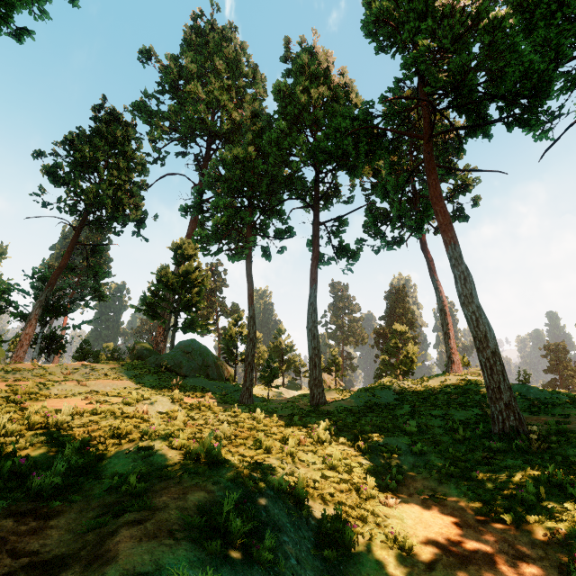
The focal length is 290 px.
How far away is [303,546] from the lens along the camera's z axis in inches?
181

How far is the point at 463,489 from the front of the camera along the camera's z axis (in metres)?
7.37

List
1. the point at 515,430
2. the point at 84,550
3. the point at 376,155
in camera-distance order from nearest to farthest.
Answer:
1. the point at 84,550
2. the point at 515,430
3. the point at 376,155

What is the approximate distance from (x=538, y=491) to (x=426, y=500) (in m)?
2.43

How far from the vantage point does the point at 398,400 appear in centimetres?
1658

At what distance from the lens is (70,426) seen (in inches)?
291

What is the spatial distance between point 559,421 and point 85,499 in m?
14.5

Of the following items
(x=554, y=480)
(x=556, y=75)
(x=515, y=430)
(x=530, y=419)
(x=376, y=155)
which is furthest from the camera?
(x=376, y=155)

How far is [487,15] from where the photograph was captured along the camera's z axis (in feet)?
38.7

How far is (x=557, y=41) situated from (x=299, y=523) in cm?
2351

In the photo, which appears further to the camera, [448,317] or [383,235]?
[383,235]

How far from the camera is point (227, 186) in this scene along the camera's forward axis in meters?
20.0

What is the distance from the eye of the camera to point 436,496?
7.24 m

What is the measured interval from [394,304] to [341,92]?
148 feet

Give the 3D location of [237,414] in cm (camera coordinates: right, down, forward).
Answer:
(-197, 491, 1117)

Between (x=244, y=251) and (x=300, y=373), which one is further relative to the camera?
(x=300, y=373)

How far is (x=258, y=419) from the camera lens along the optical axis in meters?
10.5

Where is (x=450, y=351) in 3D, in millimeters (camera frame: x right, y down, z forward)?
(11704, 4571, 20750)

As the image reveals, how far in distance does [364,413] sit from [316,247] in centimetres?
1143

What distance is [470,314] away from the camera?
11.3 metres

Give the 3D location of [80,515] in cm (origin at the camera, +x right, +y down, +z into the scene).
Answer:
(-311, 341, 432)

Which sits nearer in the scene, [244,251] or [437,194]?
[437,194]

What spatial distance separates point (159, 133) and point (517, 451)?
41.9m
